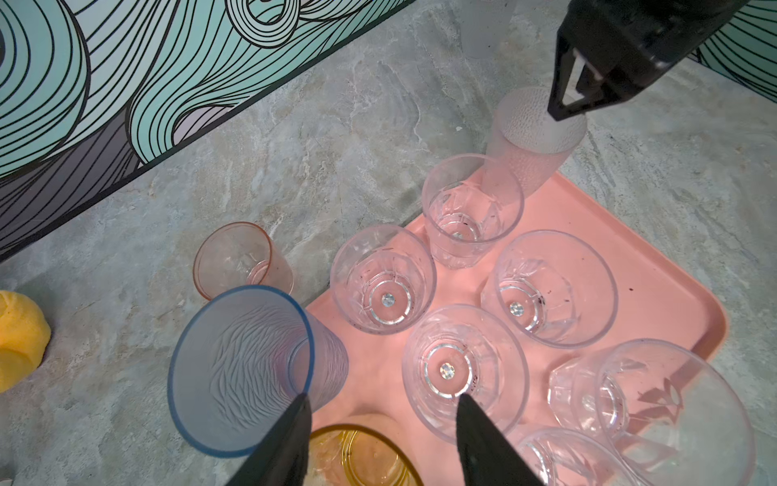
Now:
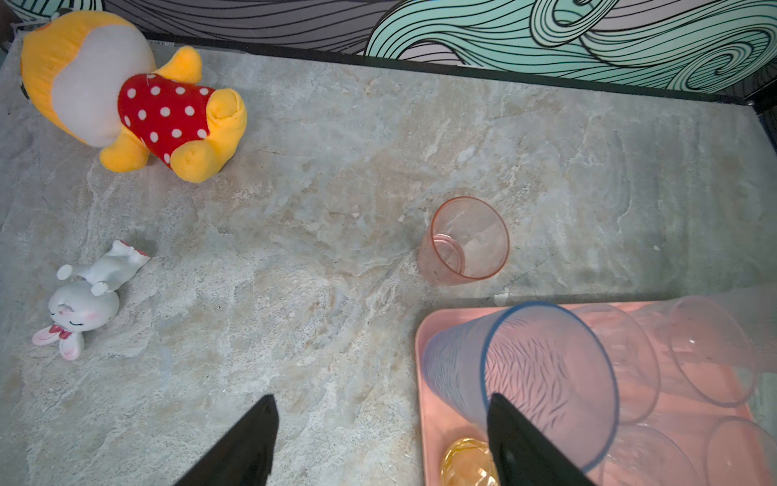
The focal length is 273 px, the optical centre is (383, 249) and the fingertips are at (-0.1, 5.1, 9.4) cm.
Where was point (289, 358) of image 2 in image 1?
[171, 472]
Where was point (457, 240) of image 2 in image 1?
[275, 257]
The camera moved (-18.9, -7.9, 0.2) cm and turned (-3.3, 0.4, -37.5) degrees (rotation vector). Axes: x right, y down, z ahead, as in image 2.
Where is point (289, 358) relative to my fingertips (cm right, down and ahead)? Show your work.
Match in image 1: (171, 472)
Lens distortion: small
With the camera's turn undone = (171, 472) rotated by (3.3, -0.4, 37.5) degrees = (89, 281)
Parallax in x = 89 - 289 = -200 px
Pixels from centre = 89 - 383 = -294 px
Depth = (focal length · move right - pixels from centre · move ahead) / parallax = (273 · (-18.9) - (-294) · 0.2) / (-200) = (-5159.7 - (-58.8)) / (-200) = -5100.9 / (-200) = 25.5 cm
Right of the camera ≈ -8.8 cm
Down from the camera ≈ 9.5 cm
From the fingertips = (right, down, depth) - fingertips = (-8.8, 9.5, 25.5) - (-0.1, 5.1, 9.4) = (-8.7, 4.4, 16.1) cm
If I closed now, would that point be between the fingertips? no
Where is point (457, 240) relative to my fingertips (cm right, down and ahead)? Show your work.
Match in image 1: (275, 257)
Lens distortion: small
With the camera's turn undone = (275, 257) rotated by (3.3, -0.4, 37.5) degrees = (295, 174)
Parallax in x = 295 - 457 = -162 px
Pixels from centre = 295 - 383 = -88 px
Depth = (focal length · move right - pixels from centre · move ahead) / parallax = (273 · (-18.9) - (-88) · 0.2) / (-162) = (-5159.7 - (-17.6)) / (-162) = -5142.1 / (-162) = 31.7 cm
Right of the camera = (x - centre x) · depth / focal length = (457 - 383) · 31.7 / 273 = 8.6 cm
Down from the camera = (y - centre y) · depth / focal length = (240 - 249) · 31.7 / 273 = -1.0 cm
From the fingertips = (right, down, depth) - fingertips = (8.6, -1.0, 31.7) - (-0.1, 5.1, 9.4) = (8.7, -6.1, 22.3) cm
If I closed now, would that point be between the fingertips? no
